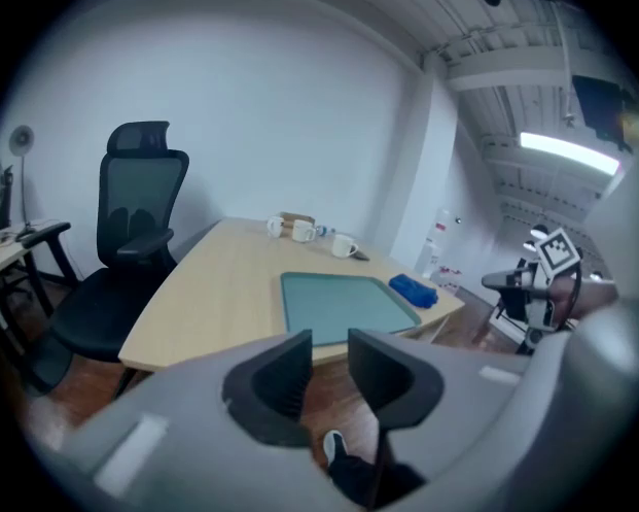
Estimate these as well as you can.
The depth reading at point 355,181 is one hundred fourteen centimetres.
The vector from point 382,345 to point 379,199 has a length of one hundred forty-two centimetres.
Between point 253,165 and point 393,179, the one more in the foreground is point 253,165.
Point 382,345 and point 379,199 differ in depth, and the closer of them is point 382,345.
